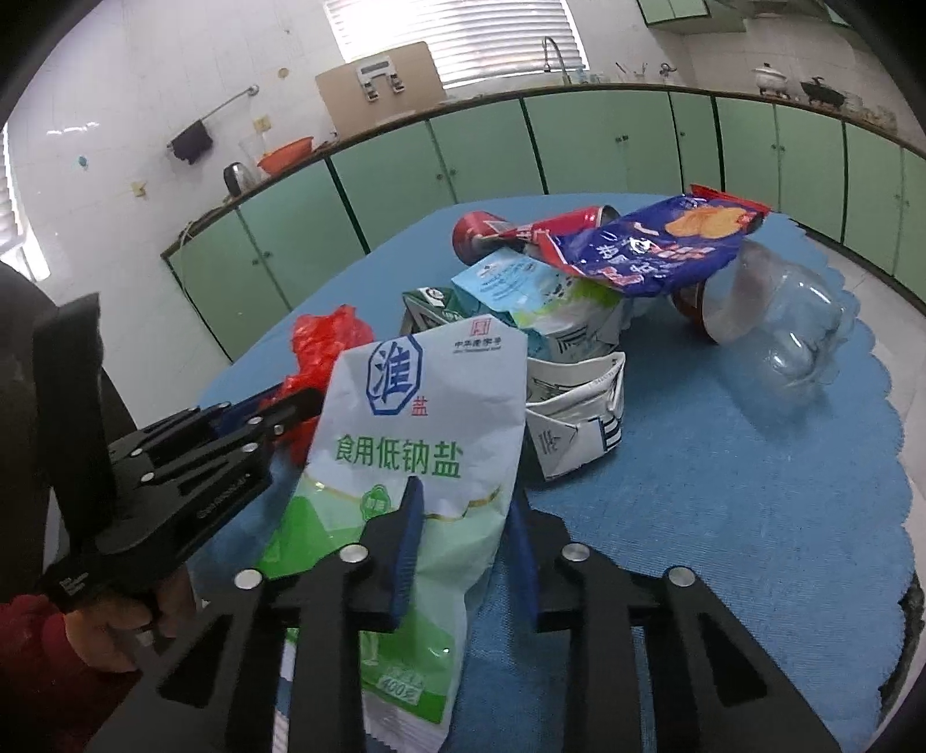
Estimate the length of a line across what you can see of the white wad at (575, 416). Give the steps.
Actual span: about 4.1 cm
Edge pixels: (575, 363), (575, 468)
Span in the image = 468 - 363 = 105 px
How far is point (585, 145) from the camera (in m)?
1.302
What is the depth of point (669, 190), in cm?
152.0
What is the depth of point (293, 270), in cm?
137.7
